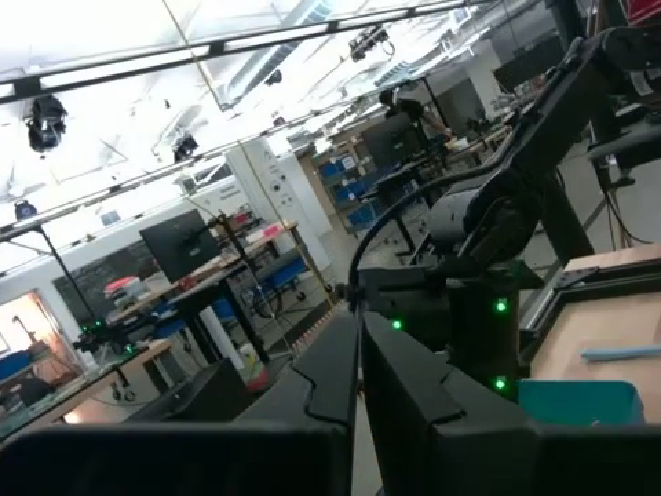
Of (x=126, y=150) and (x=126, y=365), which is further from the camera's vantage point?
(x=126, y=150)

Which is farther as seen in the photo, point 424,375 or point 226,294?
point 226,294

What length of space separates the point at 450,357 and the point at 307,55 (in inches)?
208.17

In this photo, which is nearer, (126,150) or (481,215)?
(481,215)

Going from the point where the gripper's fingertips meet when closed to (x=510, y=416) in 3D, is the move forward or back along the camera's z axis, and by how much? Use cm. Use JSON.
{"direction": "back", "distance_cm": 5.0}

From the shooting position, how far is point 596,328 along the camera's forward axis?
62.7cm

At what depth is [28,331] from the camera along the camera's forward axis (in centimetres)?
353.0

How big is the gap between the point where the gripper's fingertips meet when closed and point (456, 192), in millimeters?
277

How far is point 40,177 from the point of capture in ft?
13.789

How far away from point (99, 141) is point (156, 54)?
157.5 cm

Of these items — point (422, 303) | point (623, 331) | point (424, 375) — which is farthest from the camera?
point (623, 331)

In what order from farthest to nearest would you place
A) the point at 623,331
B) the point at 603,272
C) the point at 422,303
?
the point at 603,272
the point at 623,331
the point at 422,303

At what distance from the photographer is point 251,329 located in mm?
3758

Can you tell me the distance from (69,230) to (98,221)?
0.991ft

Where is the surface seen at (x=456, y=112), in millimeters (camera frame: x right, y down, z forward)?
(1413, -1524, 5057)

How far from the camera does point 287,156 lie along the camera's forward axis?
17.189 ft

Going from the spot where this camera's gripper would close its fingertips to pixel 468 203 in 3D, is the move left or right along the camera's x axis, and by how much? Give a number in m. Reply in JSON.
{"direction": "right", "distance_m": 0.092}

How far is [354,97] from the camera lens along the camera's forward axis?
5.173 metres

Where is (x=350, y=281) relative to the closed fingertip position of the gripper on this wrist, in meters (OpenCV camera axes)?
(0.008, 0.005, 0.227)

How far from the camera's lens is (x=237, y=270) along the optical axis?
3573 mm

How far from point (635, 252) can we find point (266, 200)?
14.379 feet

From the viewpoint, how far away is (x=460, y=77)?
508.3 cm

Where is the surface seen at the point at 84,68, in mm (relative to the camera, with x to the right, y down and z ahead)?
(-1750, -1279, 3110)

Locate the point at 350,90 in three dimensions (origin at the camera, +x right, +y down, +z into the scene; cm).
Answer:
(22.9, -183.4, 521.1)

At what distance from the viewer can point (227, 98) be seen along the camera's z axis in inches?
196.84

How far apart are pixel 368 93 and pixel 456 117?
103.4cm

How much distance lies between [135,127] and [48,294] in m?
1.979
